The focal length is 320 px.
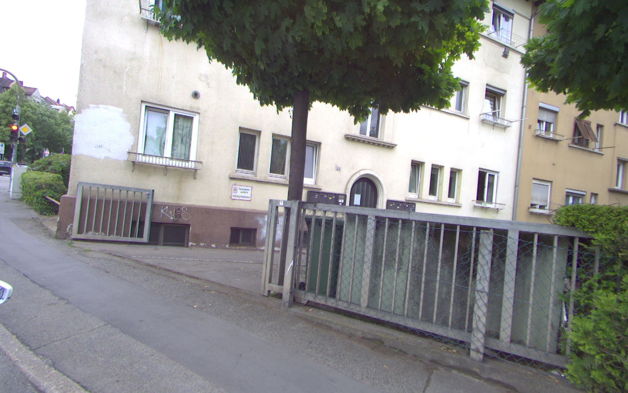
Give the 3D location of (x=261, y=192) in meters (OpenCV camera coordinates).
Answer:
(-1.38, -0.31, 8.23)

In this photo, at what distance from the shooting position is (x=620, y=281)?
2468mm

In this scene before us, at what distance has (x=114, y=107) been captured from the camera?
6.82 metres

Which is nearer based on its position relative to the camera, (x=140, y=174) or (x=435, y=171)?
(x=140, y=174)

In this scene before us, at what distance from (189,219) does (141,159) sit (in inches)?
62.2

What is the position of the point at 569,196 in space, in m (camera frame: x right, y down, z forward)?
(11.00, -0.36, 13.95)

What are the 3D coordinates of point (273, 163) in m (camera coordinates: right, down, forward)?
(-1.11, -1.07, 8.61)

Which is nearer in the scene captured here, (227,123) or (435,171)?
(227,123)

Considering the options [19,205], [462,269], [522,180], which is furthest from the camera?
[522,180]

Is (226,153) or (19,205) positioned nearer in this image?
(226,153)

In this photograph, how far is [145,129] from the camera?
715 cm

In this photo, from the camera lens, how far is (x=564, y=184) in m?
13.5

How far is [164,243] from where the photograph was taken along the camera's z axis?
7411 mm

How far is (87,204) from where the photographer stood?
654 cm

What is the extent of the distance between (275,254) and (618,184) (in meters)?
17.7

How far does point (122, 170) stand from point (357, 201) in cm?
604

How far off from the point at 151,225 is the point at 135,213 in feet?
1.68

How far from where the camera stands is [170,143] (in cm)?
733

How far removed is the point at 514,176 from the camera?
1234 centimetres

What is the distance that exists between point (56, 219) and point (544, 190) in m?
16.5

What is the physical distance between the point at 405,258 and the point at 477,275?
69cm

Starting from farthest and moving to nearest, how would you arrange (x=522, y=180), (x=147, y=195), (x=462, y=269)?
(x=522, y=180), (x=147, y=195), (x=462, y=269)

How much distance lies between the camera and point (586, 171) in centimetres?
1401
